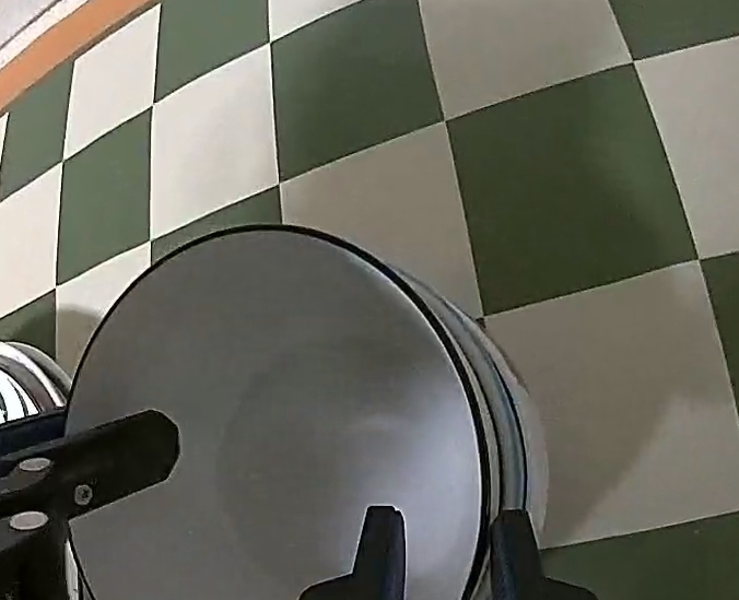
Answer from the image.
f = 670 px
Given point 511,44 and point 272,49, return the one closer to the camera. point 511,44
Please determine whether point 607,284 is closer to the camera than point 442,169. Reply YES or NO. YES
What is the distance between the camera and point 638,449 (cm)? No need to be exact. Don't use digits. twenty centimetres
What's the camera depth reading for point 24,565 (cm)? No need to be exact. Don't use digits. ten centimetres
